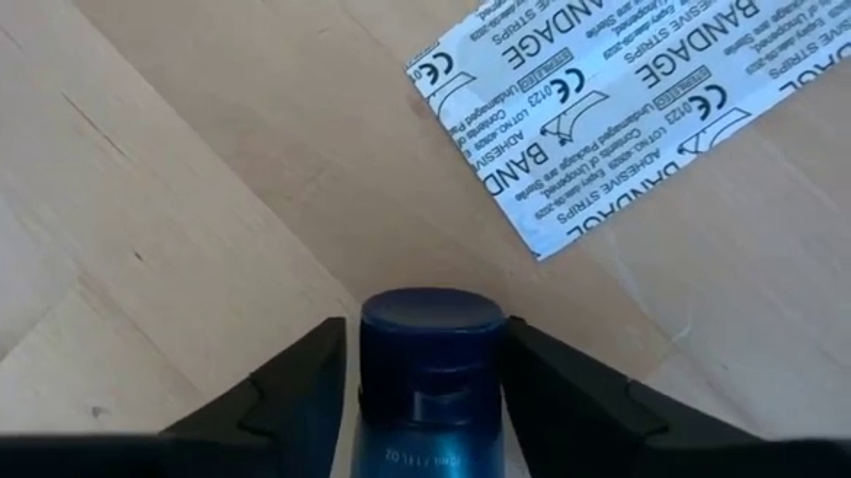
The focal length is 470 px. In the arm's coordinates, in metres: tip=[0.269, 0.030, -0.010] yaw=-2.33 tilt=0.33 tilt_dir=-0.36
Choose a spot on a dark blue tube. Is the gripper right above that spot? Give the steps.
Dark blue tube: at (429, 393)
Where the gripper would land: (428, 339)
Offset right in the picture ≈ 0.001 m
Offset up in the picture ≈ -0.005 m
Picture right, in the arm's axes = (cos(yaw), sin(yaw)) = (cos(-2.33), sin(-2.33)) = (-0.688, -0.725)
Picture up, in the arm's axes = (-sin(yaw), cos(yaw)) = (0.725, -0.688)
Move = offset right · picture right + offset up · picture up = 0.001 · (-0.688, -0.725) + (-0.005) · (0.725, -0.688) = (-0.004, 0.003) m
Target = tip + move = (0.269, 0.030) + (-0.004, 0.003) = (0.265, 0.033) m
Distance to move = √((-0.004)² + 0.003²) = 0.005 m
Lined up (within 0.02 m)? 0.005 < 0.02, so yes
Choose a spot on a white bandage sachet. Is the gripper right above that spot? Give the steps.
White bandage sachet: at (604, 102)
Where the gripper would land: (428, 339)
Offset right in the picture ≈ 0.038 m
Offset up in the picture ≈ 0.054 m
Picture right, in the arm's axes = (cos(yaw), sin(yaw)) = (cos(-2.33), sin(-2.33)) = (-0.688, -0.725)
Picture up, in the arm's axes = (-sin(yaw), cos(yaw)) = (0.725, -0.688)
Move = offset right · picture right + offset up · picture up = 0.038 · (-0.688, -0.725) + 0.054 · (0.725, -0.688) = (0.013, -0.065) m
Target = tip + move = (0.269, 0.030) + (0.013, -0.065) = (0.282, -0.035) m
Distance to move = √(0.013² + (-0.065)²) = 0.066 m
Lined up (within 0.02 m)? 0.066 ≥ 0.02, so no
